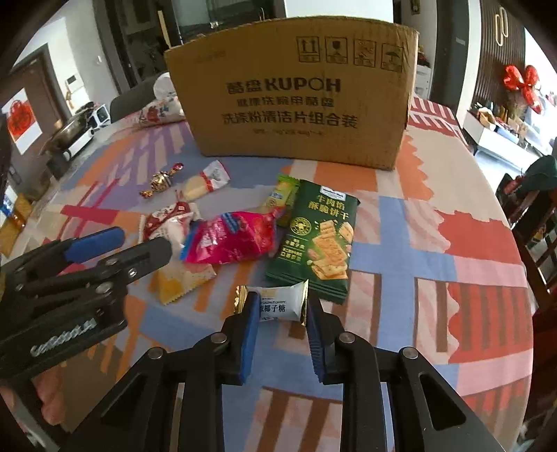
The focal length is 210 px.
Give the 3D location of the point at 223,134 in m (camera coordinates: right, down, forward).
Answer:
(-0.064, -0.115, 0.208)

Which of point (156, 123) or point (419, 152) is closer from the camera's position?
point (419, 152)

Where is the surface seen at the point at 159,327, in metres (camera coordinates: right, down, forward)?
(-0.089, 0.064, 0.128)

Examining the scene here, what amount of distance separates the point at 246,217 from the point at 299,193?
0.147 feet

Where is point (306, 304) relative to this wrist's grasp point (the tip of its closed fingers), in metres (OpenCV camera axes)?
(0.012, -0.003, -0.022)

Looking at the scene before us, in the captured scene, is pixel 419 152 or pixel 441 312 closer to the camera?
pixel 441 312

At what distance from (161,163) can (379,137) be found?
28.0 cm

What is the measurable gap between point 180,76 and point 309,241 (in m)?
0.200

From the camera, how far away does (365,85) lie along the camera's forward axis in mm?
126

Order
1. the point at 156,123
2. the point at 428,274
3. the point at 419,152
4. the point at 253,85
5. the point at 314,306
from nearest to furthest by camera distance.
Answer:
the point at 314,306
the point at 428,274
the point at 253,85
the point at 419,152
the point at 156,123

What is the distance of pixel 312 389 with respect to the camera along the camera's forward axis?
3.87 inches

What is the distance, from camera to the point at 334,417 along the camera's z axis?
0.087 metres

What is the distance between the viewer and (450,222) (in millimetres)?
150

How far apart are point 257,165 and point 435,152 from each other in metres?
0.232

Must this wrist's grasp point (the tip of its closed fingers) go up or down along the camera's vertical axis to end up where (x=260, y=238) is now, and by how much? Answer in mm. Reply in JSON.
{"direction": "up", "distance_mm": 37}

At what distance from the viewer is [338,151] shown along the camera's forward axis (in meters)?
0.193

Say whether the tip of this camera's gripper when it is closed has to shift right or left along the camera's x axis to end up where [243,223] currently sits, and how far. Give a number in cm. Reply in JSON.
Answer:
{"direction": "left", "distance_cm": 2.6}

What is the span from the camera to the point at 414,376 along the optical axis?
0.164ft

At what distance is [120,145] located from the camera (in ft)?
1.221

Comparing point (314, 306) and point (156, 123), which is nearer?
point (314, 306)

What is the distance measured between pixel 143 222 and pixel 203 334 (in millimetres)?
125

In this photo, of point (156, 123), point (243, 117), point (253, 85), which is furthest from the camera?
point (156, 123)

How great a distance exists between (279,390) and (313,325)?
0.052 meters

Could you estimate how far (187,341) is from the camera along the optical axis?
0.399ft

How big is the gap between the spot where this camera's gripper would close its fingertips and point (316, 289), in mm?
21

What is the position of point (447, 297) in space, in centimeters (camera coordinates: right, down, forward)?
(11.7, 4.1, 11.5)

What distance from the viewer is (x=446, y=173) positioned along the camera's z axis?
18.7cm
